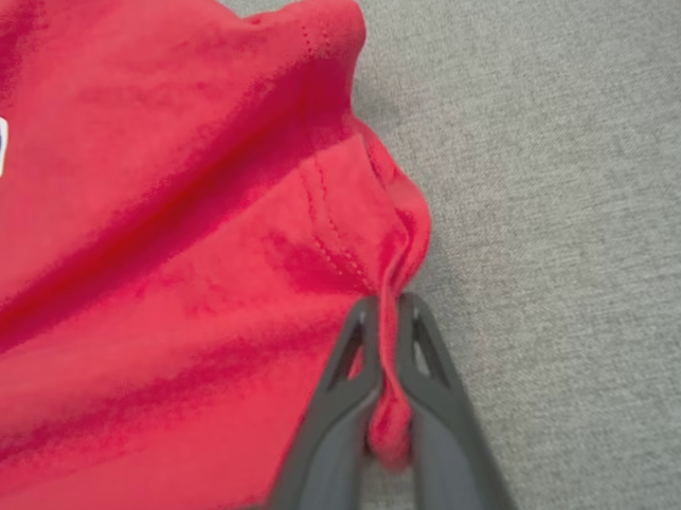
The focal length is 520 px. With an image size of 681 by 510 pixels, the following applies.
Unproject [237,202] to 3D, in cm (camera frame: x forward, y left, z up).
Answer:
(15.3, 3.0, 1.5)

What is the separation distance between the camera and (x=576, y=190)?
0.14m

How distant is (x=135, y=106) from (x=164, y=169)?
0.03m

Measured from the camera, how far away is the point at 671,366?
110 millimetres

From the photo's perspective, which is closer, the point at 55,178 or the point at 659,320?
the point at 659,320

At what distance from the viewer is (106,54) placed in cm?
16.9

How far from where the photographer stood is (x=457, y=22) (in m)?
0.19

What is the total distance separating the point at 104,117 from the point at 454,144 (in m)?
0.11

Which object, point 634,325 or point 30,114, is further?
point 30,114

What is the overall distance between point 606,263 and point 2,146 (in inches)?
7.61

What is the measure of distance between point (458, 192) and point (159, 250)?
8.7 cm

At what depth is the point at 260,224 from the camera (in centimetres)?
14.3

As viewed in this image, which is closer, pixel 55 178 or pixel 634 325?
pixel 634 325

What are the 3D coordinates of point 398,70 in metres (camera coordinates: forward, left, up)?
(0.182, -0.020, 0.064)

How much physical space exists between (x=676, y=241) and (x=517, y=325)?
0.04m

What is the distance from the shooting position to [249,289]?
0.13 meters

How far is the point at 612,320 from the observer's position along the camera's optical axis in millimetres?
119

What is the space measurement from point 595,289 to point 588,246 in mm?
12

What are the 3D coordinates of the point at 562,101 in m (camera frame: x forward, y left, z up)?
(0.156, -0.068, 0.047)

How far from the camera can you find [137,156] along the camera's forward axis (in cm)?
15.3

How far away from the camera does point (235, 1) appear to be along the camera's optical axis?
9.61 inches
